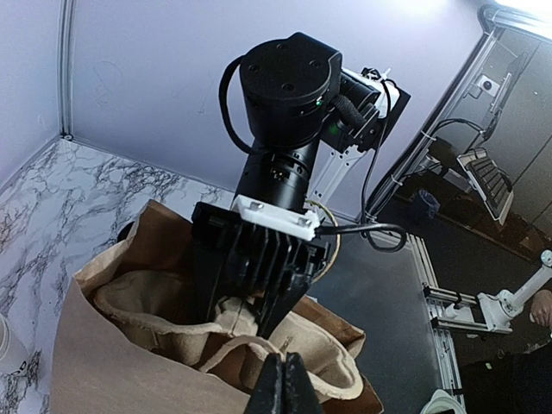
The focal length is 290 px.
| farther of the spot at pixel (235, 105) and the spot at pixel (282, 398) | the spot at pixel (235, 105) |
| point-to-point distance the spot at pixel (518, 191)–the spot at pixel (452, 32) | 123.7 inches |
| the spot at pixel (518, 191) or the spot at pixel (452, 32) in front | the spot at pixel (452, 32) |
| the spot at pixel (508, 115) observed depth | 78.9 inches |
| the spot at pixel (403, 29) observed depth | 21.1 inches |
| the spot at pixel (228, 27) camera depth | 22.4 inches |
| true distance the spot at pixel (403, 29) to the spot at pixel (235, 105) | 17.8 inches |
